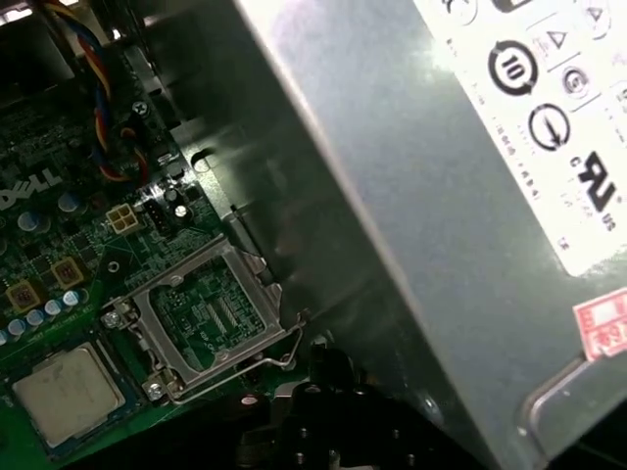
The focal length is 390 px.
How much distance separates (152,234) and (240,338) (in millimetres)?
61

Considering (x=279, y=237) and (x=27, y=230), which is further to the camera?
(x=27, y=230)

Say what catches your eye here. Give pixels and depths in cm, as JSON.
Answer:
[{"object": "cpu", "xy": [64, 387], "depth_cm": 15.5}, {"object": "grey power supply", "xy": [441, 196], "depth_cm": 4.3}]

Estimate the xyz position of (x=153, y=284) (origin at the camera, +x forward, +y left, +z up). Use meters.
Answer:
(0.169, 0.069, -0.018)

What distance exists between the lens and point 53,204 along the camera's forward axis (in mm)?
164

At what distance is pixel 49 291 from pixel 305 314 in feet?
0.356

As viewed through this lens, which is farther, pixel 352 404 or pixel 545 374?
pixel 352 404

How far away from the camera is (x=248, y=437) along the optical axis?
0.096 m

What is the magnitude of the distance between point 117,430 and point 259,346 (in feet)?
0.231

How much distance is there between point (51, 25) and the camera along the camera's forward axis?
0.140 m

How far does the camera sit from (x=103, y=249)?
16.7 centimetres

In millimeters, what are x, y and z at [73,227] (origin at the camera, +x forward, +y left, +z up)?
(165, 102, 6)

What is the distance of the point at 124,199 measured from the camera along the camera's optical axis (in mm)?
169

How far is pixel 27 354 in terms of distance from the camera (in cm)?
15.8

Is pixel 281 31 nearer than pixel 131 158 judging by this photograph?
Yes

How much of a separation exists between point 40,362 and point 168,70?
4.96 inches

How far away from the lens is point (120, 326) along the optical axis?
0.540 feet

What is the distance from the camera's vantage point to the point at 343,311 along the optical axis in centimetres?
7.9
